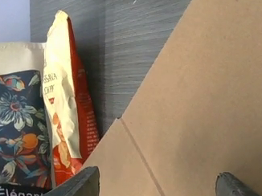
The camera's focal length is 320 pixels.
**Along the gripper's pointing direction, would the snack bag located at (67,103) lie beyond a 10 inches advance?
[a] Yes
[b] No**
[b] No

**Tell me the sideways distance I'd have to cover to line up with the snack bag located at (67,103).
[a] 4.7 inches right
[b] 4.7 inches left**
[b] 4.7 inches left

